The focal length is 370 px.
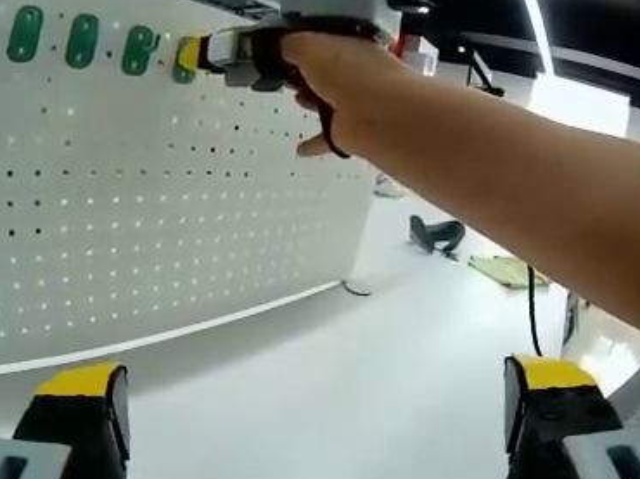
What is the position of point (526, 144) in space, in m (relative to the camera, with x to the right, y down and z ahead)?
(0.096, -0.041, 0.145)

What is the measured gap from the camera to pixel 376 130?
0.610 ft

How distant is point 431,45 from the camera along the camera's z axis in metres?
4.646

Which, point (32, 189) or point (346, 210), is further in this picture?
point (346, 210)

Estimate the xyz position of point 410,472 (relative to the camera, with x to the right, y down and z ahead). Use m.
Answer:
(0.088, 0.231, 0.298)

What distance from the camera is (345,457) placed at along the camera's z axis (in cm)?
30.7

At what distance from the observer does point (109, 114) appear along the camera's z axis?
0.262m

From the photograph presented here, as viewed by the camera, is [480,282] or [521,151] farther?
[480,282]

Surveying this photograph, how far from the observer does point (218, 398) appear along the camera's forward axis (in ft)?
1.129

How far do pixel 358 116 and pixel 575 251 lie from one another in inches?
5.22

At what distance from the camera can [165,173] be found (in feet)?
1.082

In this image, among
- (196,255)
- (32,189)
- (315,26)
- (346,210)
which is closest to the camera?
(315,26)

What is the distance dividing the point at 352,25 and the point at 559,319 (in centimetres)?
79.6

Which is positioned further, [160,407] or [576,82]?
[576,82]

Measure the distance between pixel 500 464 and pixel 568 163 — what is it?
1.125 ft

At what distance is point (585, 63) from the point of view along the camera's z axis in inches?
141.33

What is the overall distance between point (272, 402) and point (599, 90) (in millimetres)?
6148

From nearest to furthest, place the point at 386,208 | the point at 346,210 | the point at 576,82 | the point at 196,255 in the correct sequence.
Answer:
the point at 196,255, the point at 346,210, the point at 386,208, the point at 576,82

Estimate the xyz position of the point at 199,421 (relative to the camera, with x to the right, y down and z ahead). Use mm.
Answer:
(-112, 178, 308)

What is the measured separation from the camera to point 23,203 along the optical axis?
8.98 inches

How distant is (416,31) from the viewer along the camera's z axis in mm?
4601

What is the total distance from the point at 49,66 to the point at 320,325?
18.35 inches

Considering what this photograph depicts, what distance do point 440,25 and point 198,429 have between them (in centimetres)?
569.2
